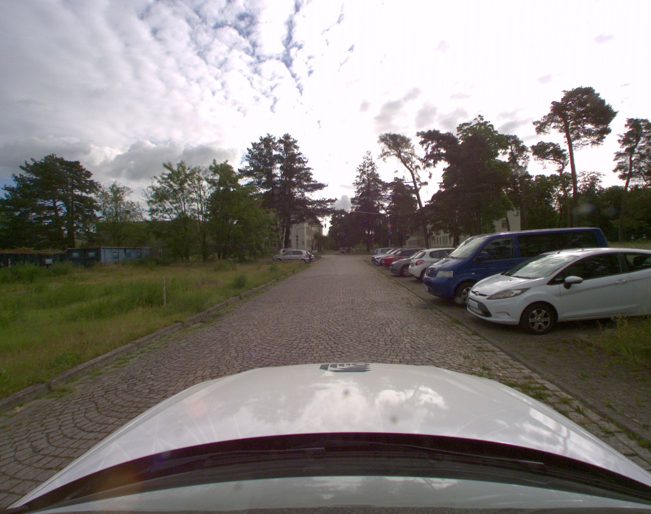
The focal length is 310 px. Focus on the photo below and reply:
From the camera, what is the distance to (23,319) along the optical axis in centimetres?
683

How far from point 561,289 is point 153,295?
9501 mm

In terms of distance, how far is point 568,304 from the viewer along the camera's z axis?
5316 millimetres

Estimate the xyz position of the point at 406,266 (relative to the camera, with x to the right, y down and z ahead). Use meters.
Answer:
(4.35, 0.49, 16.18)

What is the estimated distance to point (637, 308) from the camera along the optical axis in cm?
529

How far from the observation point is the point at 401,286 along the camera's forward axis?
12.4 metres

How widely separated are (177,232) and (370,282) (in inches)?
957

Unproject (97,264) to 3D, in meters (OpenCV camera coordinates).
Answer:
(-15.62, 0.49, 21.86)

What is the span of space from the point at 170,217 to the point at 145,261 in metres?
6.08

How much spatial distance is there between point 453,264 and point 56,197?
6928 centimetres

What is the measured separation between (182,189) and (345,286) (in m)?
25.5

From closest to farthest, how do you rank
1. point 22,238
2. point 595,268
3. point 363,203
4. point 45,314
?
point 595,268, point 45,314, point 22,238, point 363,203

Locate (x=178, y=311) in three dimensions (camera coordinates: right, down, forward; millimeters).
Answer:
(-3598, 1311, 7743)

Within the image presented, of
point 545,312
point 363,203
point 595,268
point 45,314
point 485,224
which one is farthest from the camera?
point 363,203

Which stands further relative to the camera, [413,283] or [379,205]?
[379,205]

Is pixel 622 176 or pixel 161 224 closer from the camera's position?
pixel 161 224

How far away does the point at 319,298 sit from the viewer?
9.30 meters

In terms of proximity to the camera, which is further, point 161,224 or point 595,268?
point 161,224

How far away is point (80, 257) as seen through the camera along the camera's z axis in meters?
23.6

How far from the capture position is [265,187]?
48826 millimetres

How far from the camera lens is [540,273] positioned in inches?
227

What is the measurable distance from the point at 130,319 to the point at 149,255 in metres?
26.3

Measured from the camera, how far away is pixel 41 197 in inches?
2027
